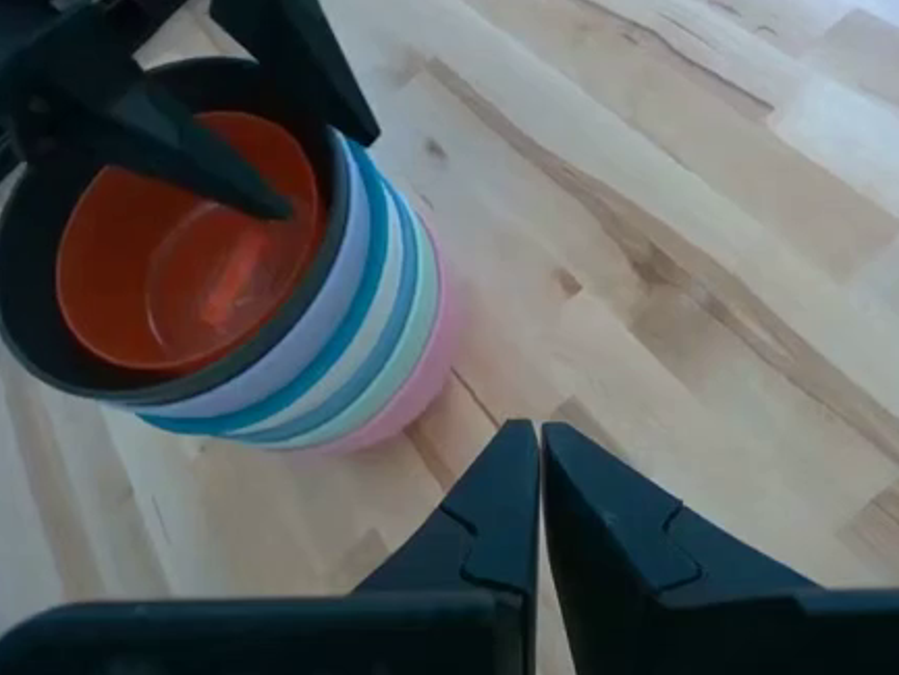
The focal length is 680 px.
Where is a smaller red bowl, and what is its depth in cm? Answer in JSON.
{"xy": [198, 264], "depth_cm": 30.8}
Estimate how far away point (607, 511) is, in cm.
7.6
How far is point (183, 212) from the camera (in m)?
0.316
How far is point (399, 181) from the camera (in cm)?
45.9
